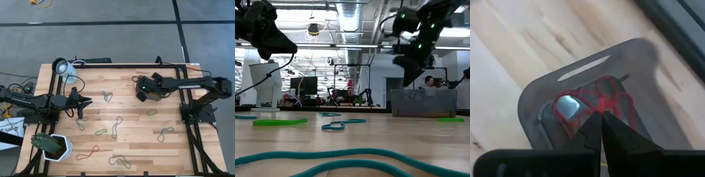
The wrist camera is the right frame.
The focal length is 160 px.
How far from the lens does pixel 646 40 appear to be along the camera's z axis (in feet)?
0.832

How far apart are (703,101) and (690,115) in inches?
1.41

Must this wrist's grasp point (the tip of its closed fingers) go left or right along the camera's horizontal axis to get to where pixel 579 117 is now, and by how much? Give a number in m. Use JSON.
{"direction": "left", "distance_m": 0.020}

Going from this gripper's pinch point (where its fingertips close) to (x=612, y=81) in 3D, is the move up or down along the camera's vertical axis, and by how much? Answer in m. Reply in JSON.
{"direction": "up", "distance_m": 0.029}

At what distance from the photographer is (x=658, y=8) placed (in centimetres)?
25.6

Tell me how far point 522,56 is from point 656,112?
0.199 metres

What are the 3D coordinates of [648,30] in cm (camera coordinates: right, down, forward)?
(10.0, -9.4, 26.0)

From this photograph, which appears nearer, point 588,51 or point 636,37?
point 588,51

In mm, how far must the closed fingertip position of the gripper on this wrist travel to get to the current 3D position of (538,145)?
110

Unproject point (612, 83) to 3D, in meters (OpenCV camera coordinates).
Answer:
(0.035, -0.006, 0.222)

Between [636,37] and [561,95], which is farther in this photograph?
[636,37]

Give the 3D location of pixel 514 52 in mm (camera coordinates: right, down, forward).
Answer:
(-93, -46, 201)

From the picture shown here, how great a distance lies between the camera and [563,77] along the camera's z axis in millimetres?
209

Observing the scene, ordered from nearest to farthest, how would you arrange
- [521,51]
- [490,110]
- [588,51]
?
[490,110] < [521,51] < [588,51]

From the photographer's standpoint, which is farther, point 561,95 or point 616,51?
point 616,51

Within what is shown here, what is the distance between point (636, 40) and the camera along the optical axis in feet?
0.818

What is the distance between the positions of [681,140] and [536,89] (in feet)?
0.700

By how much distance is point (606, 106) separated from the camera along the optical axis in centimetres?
21.2

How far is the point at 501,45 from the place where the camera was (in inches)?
7.85

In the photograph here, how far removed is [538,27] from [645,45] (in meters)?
0.163

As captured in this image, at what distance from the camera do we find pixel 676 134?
228 millimetres

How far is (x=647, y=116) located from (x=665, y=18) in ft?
0.527

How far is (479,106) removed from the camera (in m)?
0.178

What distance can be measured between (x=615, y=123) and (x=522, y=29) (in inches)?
7.40

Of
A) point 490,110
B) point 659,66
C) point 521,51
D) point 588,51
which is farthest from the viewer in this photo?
point 659,66

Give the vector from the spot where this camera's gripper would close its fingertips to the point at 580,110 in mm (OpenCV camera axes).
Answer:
(-19, 9, 94)

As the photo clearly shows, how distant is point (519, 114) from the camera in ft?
0.611
